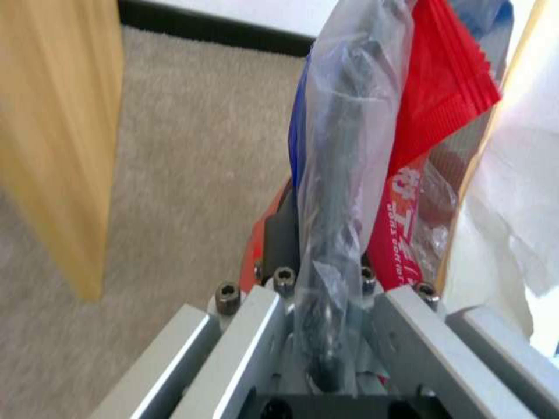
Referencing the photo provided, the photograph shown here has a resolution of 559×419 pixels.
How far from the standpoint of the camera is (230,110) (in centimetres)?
63.0

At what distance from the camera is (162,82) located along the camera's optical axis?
606 millimetres

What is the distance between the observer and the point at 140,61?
611mm

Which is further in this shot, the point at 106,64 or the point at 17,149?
the point at 106,64

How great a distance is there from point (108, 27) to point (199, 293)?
14.11 inches

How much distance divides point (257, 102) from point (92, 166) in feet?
1.246

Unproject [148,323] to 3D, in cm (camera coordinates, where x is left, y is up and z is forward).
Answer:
(19.2, -12.5, 41.2)

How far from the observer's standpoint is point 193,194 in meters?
0.520

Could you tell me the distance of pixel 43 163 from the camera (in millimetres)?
254

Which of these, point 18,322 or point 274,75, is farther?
point 274,75

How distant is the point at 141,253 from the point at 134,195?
8.4 cm

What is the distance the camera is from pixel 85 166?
13.83 inches

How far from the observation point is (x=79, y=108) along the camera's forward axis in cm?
33.5

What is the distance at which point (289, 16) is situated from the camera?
2.276 feet

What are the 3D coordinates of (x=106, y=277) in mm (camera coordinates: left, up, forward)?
(258, -77, 420)

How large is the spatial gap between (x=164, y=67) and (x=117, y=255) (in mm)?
346

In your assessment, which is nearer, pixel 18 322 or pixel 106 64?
pixel 18 322
